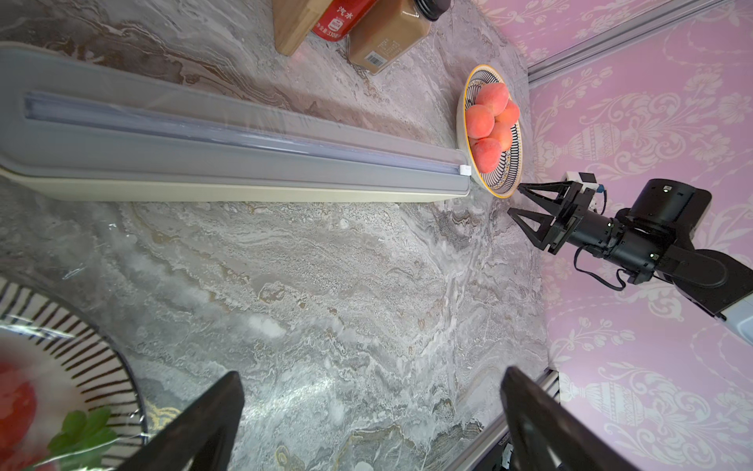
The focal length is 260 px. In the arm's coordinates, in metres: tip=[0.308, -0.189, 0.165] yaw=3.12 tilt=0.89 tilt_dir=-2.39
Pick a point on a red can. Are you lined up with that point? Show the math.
Red can: pixel (333, 28)
Spot straight below the gripper: (246, 315)
Gap right in the picture ≈ 0.058 m
Gap up in the picture ≈ 0.244 m
Picture right, in the arm's axes = (cos(yaw), sin(yaw)) = (cos(3.12), sin(3.12)) = (-1.000, 0.022)
Picture up, in the arm's axes = (-sin(yaw), cos(yaw)) = (-0.022, -1.000)
Move = gap right × picture right + gap up × picture up = 0.058 × (-1.000, 0.022) + 0.244 × (-0.022, -1.000) = (-0.063, -0.243) m
Goal = tip + move = (0.308, -0.189) + (-0.063, -0.243) = (0.245, -0.432) m
Distance to move = √((-0.063)² + (-0.243)²) = 0.251 m
Lined up (within 0.02 m)? 0.251 ≥ 0.02, so no
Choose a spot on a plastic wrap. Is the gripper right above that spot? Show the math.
Plastic wrap: pixel (71, 408)
Spot straight below the gripper: (246, 315)
Gap right in the picture ≈ -0.088 m
Gap up in the picture ≈ -0.032 m
Picture right, in the arm's axes = (cos(yaw), sin(yaw)) = (cos(3.12), sin(3.12)) = (-1.000, 0.022)
Picture up, in the arm's axes = (-sin(yaw), cos(yaw)) = (-0.022, -1.000)
Move = gap right × picture right + gap up × picture up = -0.088 × (-1.000, 0.022) + (-0.032) × (-0.022, -1.000) = (0.089, 0.030) m
Goal = tip + move = (0.308, -0.189) + (0.089, 0.030) = (0.397, -0.159) m
Distance to move = √(0.089² + 0.030²) = 0.094 m
Lined up (within 0.02 m)? 0.094 ≥ 0.02, so no
